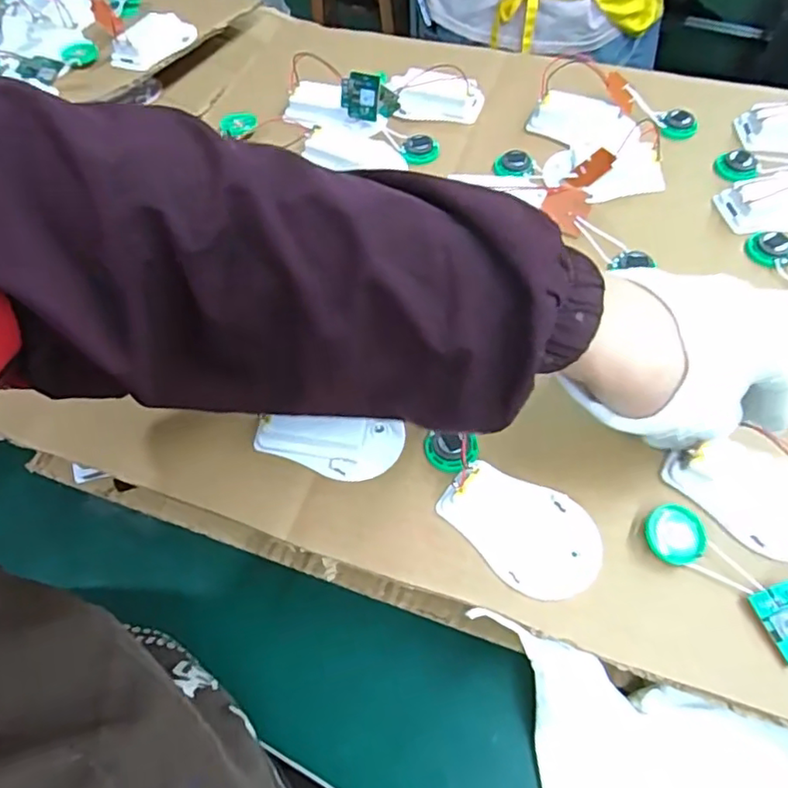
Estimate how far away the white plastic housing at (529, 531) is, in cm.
30.2
